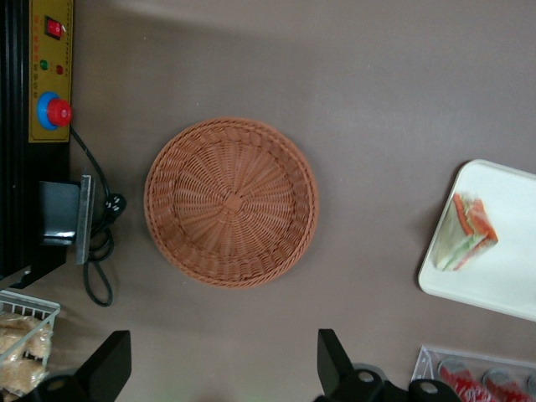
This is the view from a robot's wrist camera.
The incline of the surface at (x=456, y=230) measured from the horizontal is 87°.
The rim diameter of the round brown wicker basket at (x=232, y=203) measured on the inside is 11 inches.
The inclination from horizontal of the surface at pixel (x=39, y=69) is 90°.
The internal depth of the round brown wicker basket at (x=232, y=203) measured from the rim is 2 inches.
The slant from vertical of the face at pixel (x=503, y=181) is 90°.
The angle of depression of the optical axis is 79°.
